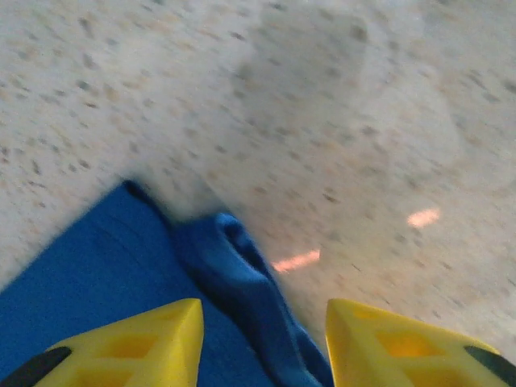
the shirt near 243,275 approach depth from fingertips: 1.1 centimetres
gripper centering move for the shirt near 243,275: left by 0.7 centimetres; up by 0.5 centimetres
